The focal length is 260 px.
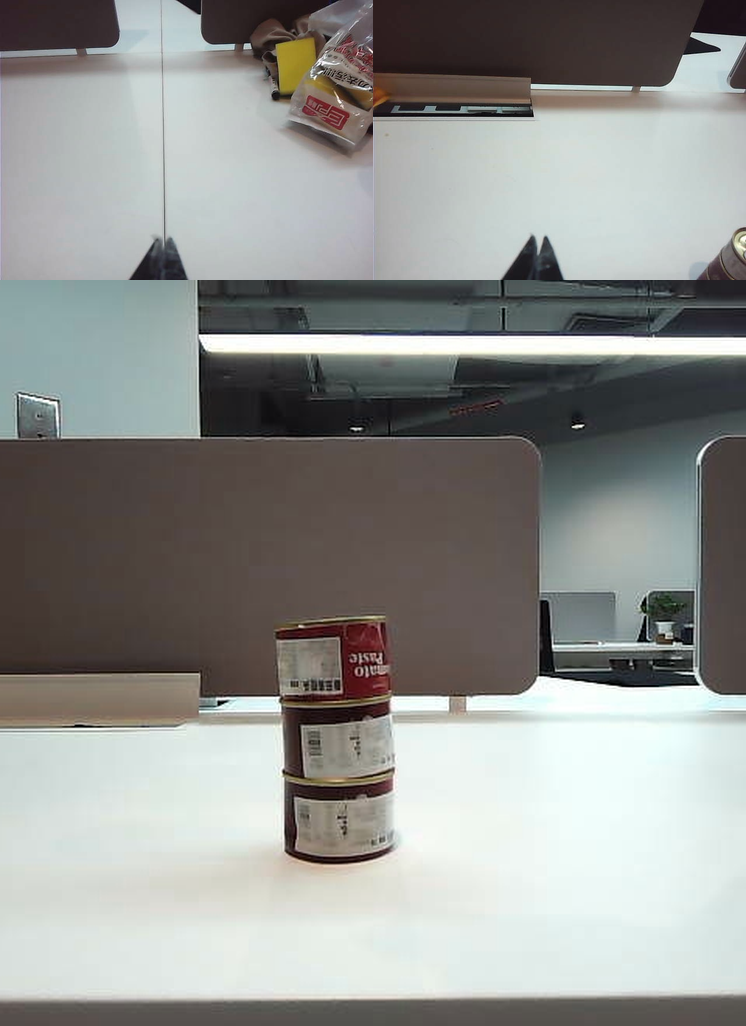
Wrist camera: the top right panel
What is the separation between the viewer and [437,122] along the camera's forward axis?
0.563 meters

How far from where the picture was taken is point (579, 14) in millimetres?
605

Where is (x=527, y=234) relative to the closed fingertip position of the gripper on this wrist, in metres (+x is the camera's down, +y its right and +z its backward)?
(0.095, -0.044, -0.281)

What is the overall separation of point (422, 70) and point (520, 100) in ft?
0.771

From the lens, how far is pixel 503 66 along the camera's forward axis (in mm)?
652

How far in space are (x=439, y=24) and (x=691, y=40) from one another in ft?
3.949

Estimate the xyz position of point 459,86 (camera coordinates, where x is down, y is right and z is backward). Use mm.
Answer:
(-129, -249, -635)

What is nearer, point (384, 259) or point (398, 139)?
point (384, 259)

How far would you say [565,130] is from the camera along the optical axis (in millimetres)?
589

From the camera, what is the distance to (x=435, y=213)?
1.273ft

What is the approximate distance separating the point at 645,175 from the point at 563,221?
195 mm

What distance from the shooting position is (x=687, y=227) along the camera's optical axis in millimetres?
415

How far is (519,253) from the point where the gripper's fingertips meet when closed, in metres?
0.283

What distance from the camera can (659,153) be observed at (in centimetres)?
55.8

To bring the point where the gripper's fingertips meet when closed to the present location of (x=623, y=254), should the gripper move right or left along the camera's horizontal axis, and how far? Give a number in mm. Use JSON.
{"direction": "right", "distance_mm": 91}

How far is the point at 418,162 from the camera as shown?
0.464 m

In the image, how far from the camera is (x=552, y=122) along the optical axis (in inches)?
24.02

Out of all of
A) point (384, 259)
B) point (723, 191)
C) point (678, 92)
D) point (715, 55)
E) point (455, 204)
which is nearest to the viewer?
point (384, 259)

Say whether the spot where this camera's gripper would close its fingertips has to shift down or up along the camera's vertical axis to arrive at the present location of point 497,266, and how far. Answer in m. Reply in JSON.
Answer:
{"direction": "down", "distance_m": 0.121}

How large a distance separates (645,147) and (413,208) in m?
0.446

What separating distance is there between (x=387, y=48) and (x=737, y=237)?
0.709 metres

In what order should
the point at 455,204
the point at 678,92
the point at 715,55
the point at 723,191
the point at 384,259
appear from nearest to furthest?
the point at 384,259, the point at 455,204, the point at 723,191, the point at 678,92, the point at 715,55

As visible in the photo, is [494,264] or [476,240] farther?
[476,240]

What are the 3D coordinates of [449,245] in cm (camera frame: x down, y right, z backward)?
(13.9, -15.1, -35.1)

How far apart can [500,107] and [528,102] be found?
0.070 meters

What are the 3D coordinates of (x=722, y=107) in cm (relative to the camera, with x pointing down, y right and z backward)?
(-9.5, 45.6, -76.6)

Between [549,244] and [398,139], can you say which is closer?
[549,244]
